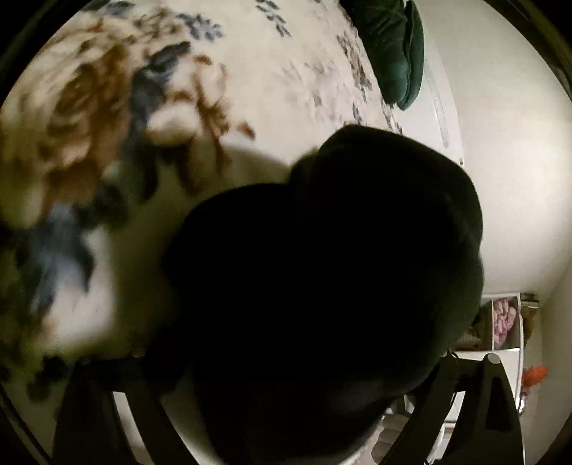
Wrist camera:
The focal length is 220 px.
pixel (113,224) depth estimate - 85 mm.
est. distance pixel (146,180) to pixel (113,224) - 30 mm.
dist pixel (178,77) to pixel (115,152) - 64 mm.
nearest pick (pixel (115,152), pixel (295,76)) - Pixel (115,152).
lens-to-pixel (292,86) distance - 165 mm.
